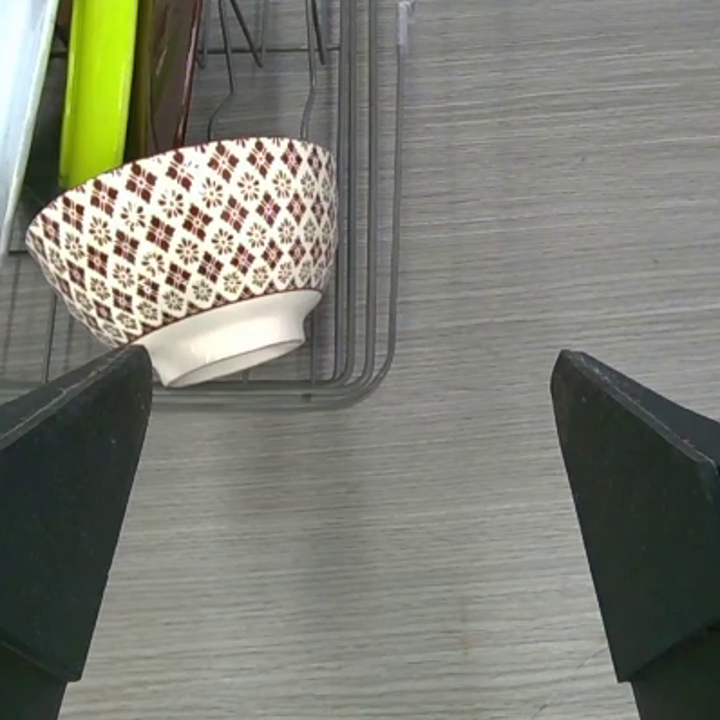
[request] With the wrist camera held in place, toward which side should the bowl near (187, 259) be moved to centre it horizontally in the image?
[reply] right
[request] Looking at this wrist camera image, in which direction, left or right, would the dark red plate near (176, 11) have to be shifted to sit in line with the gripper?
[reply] right
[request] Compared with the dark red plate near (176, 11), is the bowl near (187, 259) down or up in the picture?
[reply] down
